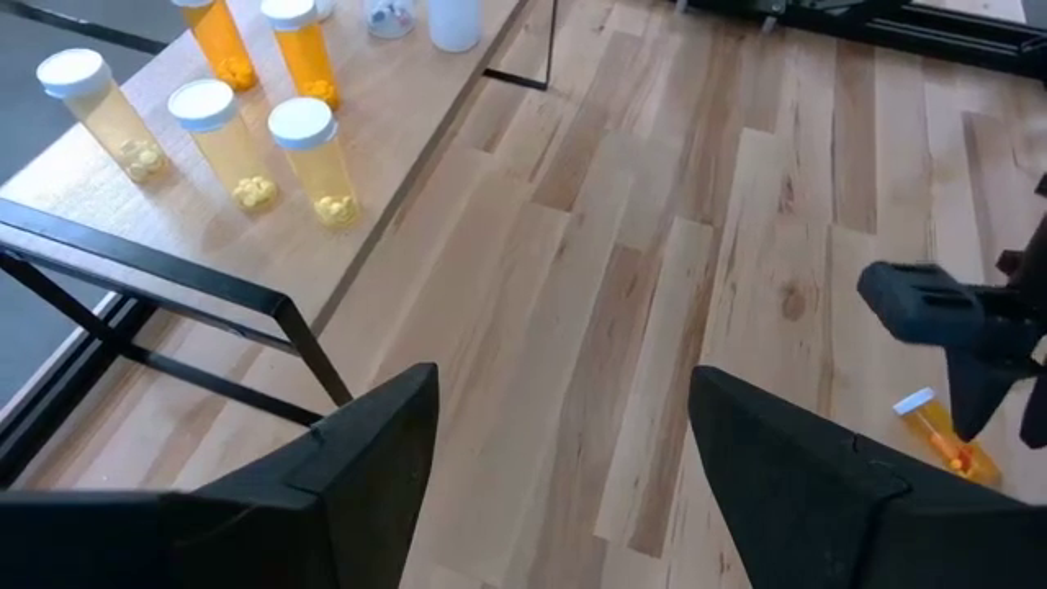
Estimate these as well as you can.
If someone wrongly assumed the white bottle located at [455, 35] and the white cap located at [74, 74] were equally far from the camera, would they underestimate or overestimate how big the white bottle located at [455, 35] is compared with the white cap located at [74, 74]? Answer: Underestimate
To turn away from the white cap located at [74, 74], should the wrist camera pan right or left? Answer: Right
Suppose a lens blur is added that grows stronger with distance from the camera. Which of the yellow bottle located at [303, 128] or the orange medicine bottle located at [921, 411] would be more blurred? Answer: The orange medicine bottle
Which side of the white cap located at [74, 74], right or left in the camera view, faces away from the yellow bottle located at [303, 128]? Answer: Left
